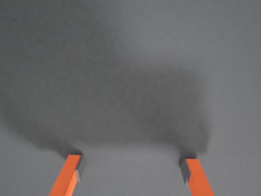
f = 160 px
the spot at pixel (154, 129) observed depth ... 13 cm
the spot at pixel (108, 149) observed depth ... 14 cm
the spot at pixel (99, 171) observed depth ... 15 cm
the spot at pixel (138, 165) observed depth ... 15 cm
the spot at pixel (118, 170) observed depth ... 15 cm
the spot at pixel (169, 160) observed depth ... 14 cm
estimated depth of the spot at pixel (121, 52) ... 10 cm
